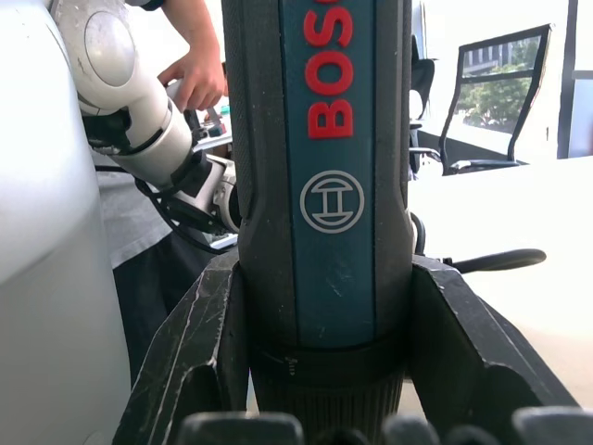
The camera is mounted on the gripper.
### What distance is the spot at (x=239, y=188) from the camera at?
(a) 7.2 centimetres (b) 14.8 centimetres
(a)

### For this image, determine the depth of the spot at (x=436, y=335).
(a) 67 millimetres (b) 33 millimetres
(a)

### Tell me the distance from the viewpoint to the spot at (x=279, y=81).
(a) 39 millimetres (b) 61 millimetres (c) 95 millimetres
(b)

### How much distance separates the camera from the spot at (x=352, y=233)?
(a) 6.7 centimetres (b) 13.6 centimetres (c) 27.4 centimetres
(a)

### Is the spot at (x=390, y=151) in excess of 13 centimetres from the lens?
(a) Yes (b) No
(b)

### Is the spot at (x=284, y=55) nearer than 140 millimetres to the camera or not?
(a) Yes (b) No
(a)

